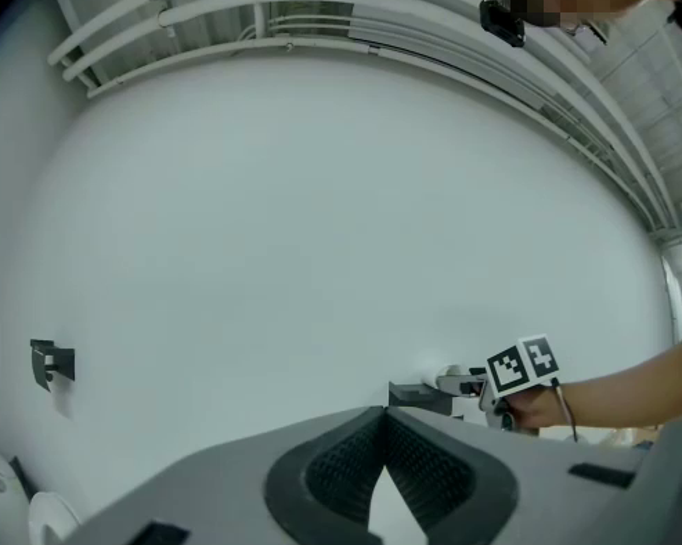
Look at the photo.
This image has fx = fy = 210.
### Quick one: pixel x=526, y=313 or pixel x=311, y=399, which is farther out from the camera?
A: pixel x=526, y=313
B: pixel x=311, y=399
A

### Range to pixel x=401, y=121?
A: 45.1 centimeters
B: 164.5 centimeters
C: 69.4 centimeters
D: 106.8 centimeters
C

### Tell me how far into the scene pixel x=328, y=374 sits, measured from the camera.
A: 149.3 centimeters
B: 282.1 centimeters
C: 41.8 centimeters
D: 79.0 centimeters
C

